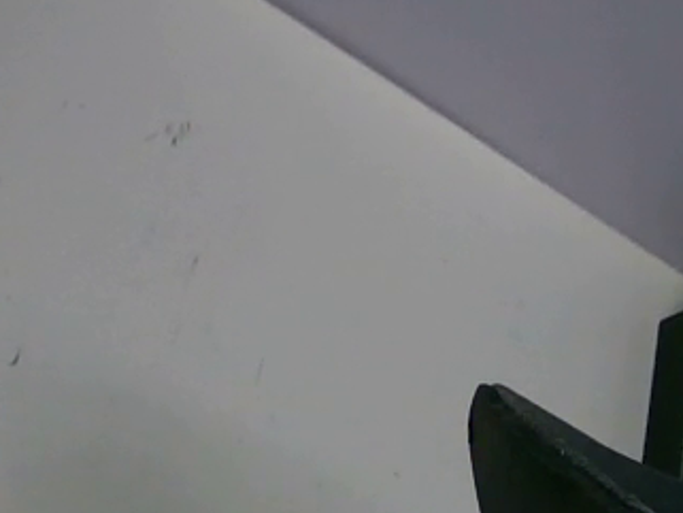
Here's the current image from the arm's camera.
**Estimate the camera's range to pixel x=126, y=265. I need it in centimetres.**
Relative to the camera, pixel x=126, y=265 sits at a depth of 55.2 cm.

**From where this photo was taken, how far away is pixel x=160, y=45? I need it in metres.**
The distance from the camera to pixel x=160, y=45 is 0.642 m.

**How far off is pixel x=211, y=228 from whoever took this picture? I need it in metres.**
Pixel x=211, y=228 is at a depth of 0.599 m.

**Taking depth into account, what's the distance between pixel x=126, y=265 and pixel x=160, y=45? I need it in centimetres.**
Taking depth into account, pixel x=126, y=265 and pixel x=160, y=45 are 19.1 cm apart.

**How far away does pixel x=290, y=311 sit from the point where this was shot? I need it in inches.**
Pixel x=290, y=311 appears at a camera distance of 23.8 in.

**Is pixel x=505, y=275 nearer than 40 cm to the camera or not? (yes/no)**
no

